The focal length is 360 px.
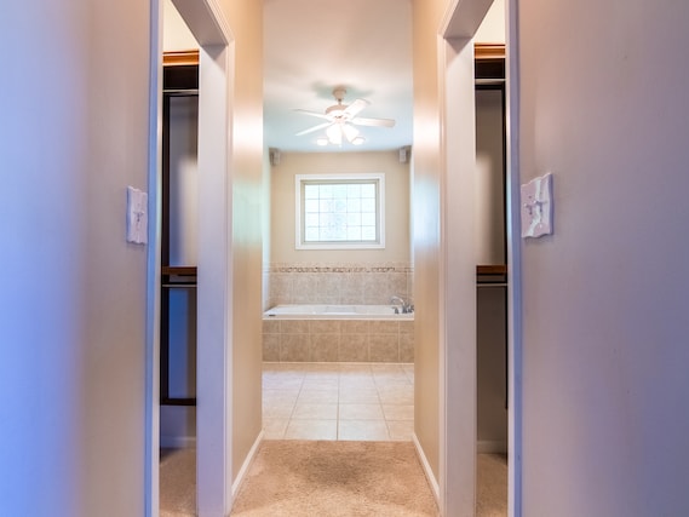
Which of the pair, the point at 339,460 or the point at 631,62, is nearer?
the point at 631,62

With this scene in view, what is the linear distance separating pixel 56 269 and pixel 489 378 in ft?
6.96

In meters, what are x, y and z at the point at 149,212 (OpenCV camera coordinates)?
(-0.52, -0.12, 0.93)

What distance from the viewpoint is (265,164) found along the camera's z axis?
16.5 ft

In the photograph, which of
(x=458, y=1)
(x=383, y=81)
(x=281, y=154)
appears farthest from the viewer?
(x=281, y=154)

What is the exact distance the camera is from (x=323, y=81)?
338 cm

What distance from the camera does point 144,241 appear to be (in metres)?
0.91

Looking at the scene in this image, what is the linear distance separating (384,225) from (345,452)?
368 centimetres

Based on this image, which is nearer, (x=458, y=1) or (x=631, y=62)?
(x=631, y=62)

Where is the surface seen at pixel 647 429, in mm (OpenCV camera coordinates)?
(416, 236, 521)

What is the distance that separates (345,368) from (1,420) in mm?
3409

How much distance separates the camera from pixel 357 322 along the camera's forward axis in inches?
156

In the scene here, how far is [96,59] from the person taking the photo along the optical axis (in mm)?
726

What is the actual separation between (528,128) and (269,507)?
173 centimetres

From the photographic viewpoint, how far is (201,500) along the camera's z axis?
149 centimetres

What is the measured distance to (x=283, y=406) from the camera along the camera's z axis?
9.01 ft

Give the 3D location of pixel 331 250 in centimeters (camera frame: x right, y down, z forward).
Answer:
(-21, -12, 530)

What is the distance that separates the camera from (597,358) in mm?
623

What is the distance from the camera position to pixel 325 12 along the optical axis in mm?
2440

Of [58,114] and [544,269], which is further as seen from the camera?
[544,269]

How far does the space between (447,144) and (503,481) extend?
164cm

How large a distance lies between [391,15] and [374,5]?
156mm

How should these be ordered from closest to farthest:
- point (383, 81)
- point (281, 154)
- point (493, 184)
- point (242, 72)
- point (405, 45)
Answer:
1. point (242, 72)
2. point (493, 184)
3. point (405, 45)
4. point (383, 81)
5. point (281, 154)
